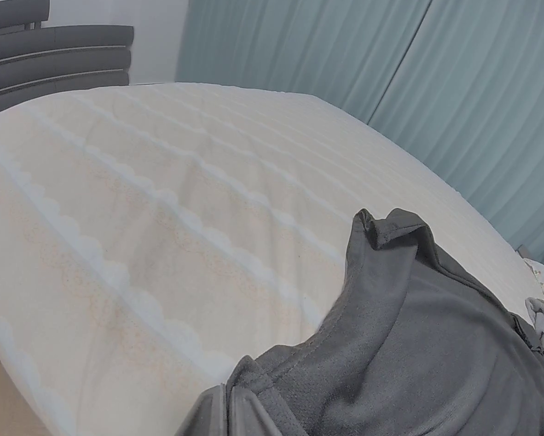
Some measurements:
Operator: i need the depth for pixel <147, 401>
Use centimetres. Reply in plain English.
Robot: In this image, the depth of pixel <147, 401> is roughly 7.9 cm.
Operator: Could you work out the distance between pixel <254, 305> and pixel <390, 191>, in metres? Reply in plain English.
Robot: Taking depth into account, pixel <254, 305> and pixel <390, 191> are 0.401 m apart.
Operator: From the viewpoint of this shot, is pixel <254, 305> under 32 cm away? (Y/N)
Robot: Y
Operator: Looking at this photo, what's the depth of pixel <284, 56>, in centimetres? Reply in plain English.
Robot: The range from the camera to pixel <284, 56> is 153.6 cm.
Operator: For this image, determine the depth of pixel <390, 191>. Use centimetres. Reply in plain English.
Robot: From the lens, pixel <390, 191> is about 45.0 cm away.
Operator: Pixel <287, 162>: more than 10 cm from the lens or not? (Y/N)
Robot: Y
